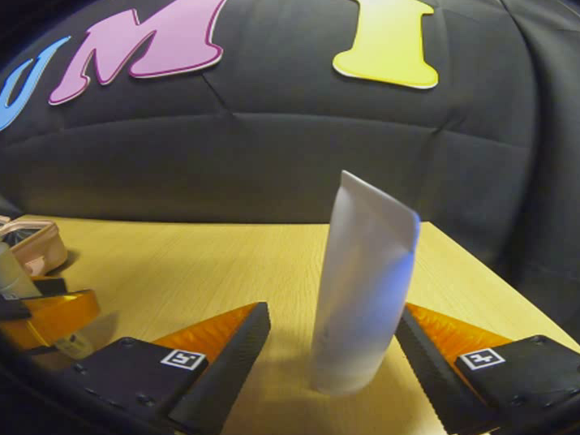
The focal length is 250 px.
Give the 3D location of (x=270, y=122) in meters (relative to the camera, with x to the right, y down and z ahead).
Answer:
(-0.035, -0.164, 0.347)

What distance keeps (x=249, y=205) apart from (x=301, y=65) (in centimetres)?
28.0

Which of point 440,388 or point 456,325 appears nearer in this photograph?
point 440,388

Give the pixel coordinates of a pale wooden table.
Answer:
(200, 271)

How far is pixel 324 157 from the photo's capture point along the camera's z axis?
1.256 feet

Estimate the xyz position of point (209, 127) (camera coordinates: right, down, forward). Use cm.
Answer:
(-13.2, -15.9, 34.6)

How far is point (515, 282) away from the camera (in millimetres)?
407

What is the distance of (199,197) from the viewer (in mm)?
417

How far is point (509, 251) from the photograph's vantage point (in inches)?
17.73

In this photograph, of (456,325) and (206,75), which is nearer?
(456,325)

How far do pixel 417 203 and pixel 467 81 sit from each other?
1.019ft

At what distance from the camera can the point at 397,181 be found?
0.41 metres

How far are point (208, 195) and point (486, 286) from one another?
1.517 ft

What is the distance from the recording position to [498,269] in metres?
0.48

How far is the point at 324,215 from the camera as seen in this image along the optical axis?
1.460 ft

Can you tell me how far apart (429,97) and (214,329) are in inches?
17.76

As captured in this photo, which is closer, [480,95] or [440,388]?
[440,388]

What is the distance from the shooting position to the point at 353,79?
30.7 cm
